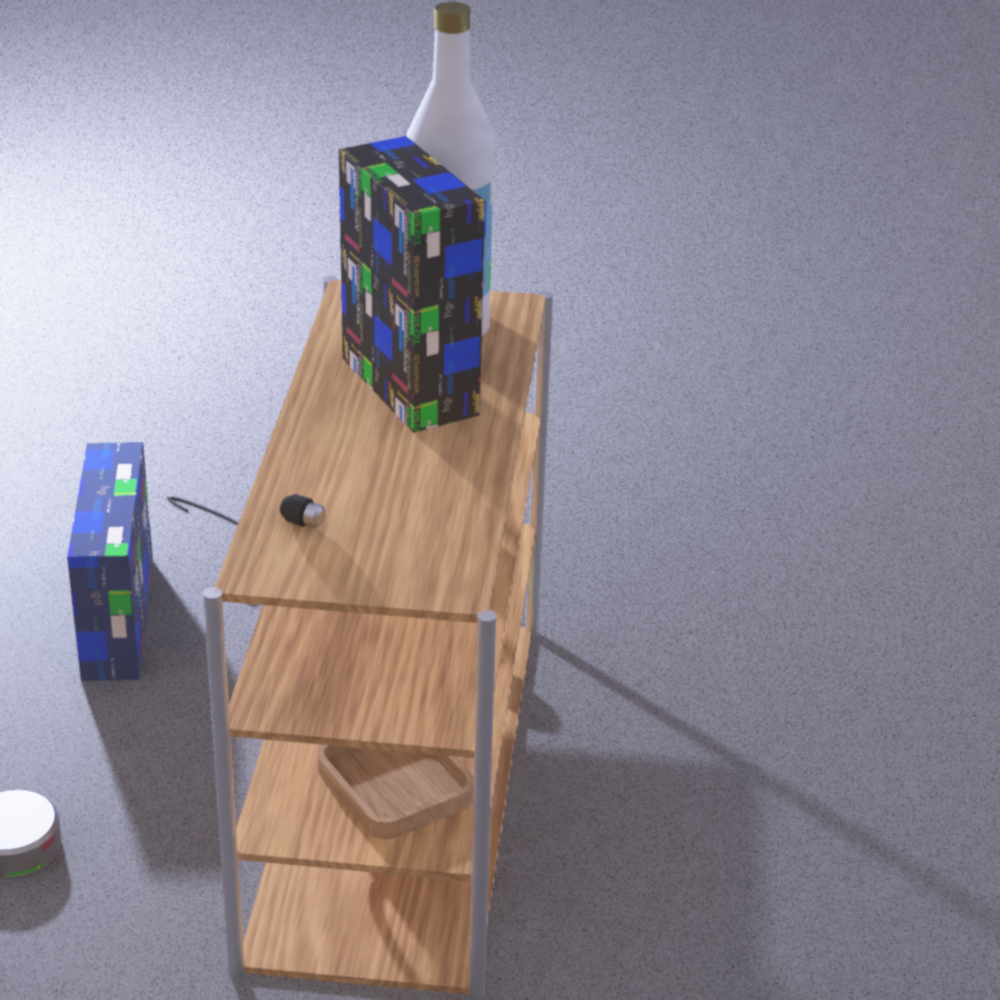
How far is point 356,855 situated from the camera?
169.1 centimetres

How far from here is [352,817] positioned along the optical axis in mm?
1728

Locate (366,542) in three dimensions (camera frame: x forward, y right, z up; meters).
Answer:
(1.603, -0.104, -0.033)

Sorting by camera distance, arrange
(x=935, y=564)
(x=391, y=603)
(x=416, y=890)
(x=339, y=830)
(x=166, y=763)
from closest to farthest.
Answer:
(x=391, y=603)
(x=339, y=830)
(x=416, y=890)
(x=166, y=763)
(x=935, y=564)

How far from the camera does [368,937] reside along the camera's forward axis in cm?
179.4

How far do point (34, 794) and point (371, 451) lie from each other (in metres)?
0.482

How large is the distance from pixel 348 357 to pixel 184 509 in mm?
584

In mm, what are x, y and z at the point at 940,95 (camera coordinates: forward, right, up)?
(3421, 730, 670)

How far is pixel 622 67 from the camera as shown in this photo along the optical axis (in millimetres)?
3487

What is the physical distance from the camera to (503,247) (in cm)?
291.8

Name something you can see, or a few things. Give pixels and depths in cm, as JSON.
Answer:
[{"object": "box", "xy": [111, 561], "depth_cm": 200.9}, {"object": "tray", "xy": [395, 787], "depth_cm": 175.6}]

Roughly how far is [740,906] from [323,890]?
0.373 m

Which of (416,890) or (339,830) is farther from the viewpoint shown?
(416,890)

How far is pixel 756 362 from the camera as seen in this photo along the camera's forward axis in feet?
8.741

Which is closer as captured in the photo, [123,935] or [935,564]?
[123,935]

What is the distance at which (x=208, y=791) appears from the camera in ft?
6.420

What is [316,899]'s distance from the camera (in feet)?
6.007

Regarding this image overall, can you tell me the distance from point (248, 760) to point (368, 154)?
0.621m
